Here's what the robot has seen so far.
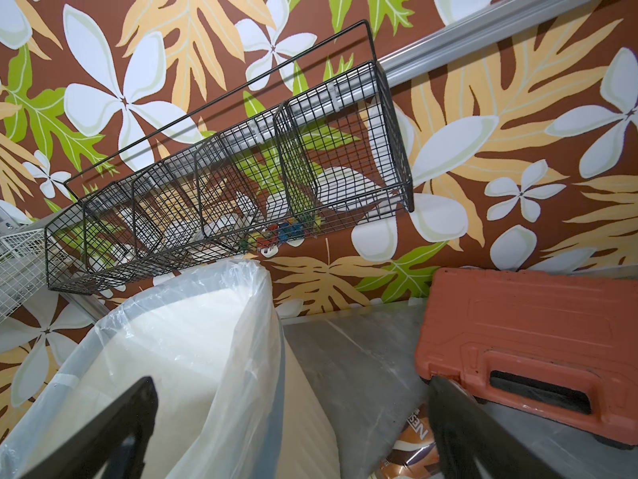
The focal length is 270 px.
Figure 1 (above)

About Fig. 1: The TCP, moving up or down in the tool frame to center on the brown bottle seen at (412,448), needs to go 10 inches down.
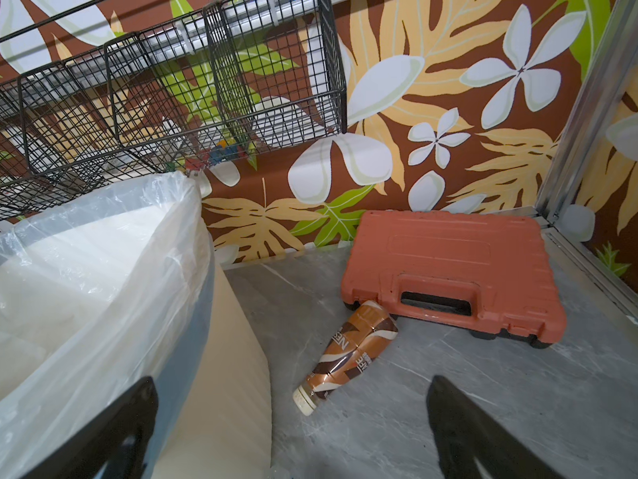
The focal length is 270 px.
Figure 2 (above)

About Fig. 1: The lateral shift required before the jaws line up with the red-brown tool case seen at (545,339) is 13 inches right.
